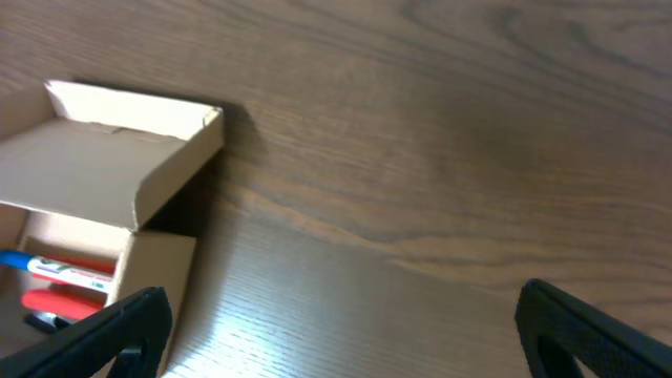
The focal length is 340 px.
Operator: What's the left-right separation from the fingertips to the cardboard located at column 106, row 147? No need to be exact. Reply in plain English.
Robot: Relative to the jaws, the side-to-side position of the cardboard located at column 106, row 147 is 22 centimetres to the left.
Operator: Depth reading at the cardboard located at column 106, row 147? No need to be exact. Reply in plain English.
Robot: The picture puts the cardboard located at column 106, row 147 at a depth of 33 centimetres.
